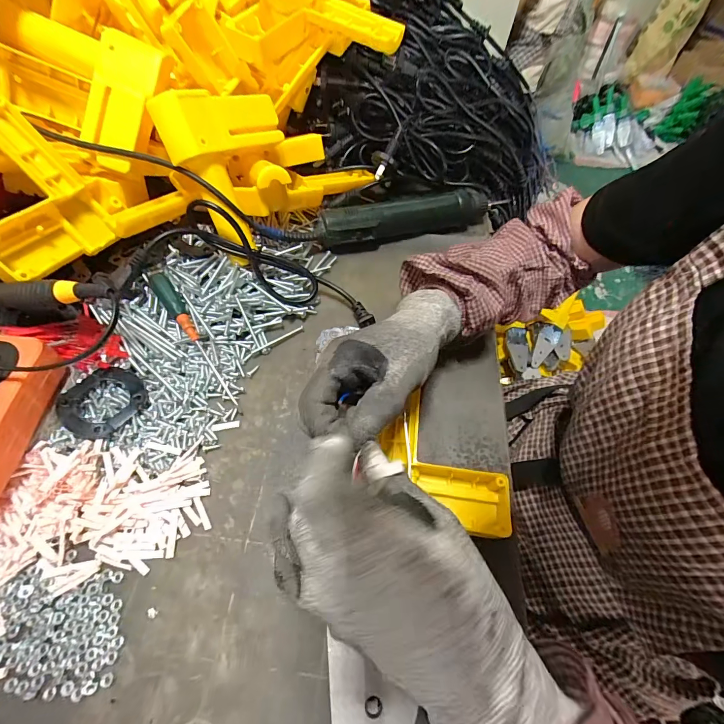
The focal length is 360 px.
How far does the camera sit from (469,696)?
150mm

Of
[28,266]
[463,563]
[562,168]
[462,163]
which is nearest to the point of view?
[463,563]

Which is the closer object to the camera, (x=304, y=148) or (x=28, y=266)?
(x=28, y=266)

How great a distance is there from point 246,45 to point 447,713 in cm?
51.0

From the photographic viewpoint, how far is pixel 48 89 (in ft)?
1.040

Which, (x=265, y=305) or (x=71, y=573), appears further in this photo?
(x=265, y=305)

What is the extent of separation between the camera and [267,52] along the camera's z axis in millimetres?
351

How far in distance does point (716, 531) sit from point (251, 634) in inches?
10.94

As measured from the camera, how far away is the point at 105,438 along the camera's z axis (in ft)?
0.902

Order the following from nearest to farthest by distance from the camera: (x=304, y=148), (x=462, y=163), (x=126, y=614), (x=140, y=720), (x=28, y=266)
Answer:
1. (x=140, y=720)
2. (x=126, y=614)
3. (x=28, y=266)
4. (x=304, y=148)
5. (x=462, y=163)

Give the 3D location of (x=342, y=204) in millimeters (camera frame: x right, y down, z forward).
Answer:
(-23, -187, 423)

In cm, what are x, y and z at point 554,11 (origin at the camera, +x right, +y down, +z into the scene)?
(45.9, -83.3, 85.1)

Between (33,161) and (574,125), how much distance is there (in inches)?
96.55

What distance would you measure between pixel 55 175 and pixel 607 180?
2445 mm

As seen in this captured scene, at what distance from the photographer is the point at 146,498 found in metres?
0.260

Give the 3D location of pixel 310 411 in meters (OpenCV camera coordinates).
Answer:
(-0.031, 0.030, 0.215)

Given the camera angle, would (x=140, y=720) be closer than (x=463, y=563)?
No

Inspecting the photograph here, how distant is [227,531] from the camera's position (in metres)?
0.262

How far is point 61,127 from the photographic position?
1.050 ft

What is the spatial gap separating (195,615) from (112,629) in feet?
0.165

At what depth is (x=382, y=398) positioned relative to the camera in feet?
0.713

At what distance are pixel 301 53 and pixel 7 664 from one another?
551mm

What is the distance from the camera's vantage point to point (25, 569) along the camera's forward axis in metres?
0.238
